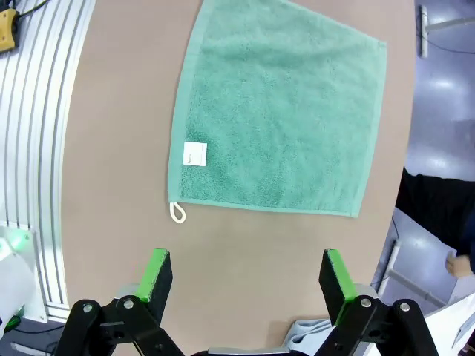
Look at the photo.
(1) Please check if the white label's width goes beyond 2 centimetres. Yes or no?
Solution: Yes
